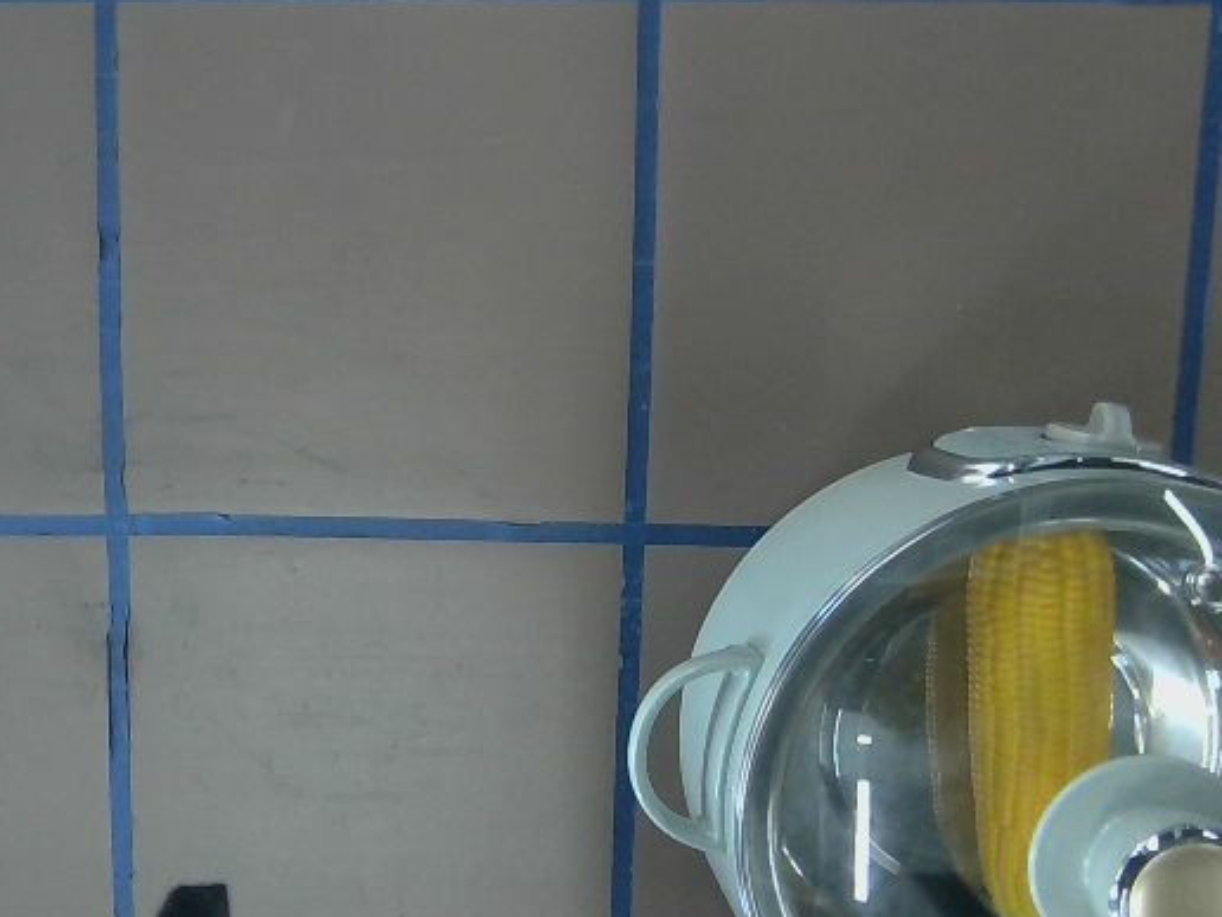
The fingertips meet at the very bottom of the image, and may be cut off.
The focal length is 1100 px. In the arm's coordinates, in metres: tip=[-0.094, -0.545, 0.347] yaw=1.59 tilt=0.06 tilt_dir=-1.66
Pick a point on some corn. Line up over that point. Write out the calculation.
Corn: at (1040, 603)
Where the gripper would land: (540, 561)
Gap right in the picture ≈ 0.183 m
Gap up in the picture ≈ -0.003 m
Picture right, in the arm's axes = (cos(yaw), sin(yaw)) = (cos(1.59), sin(1.59)) = (-0.019, 1.000)
Picture up, in the arm's axes = (-sin(yaw), cos(yaw)) = (-1.000, -0.019)
Move = gap right × picture right + gap up × picture up = 0.183 × (-0.019, 1.000) + (-0.003) × (-1.000, -0.019) = (0.000, 0.183) m
New position = tip + move = (-0.094, -0.545) + (0.000, 0.183) = (-0.094, -0.362) m
Length of the move = √(0.000² + 0.183²) = 0.183 m
Lined up before the move (within 0.02 m)? 0.183 ≥ 0.02, so no
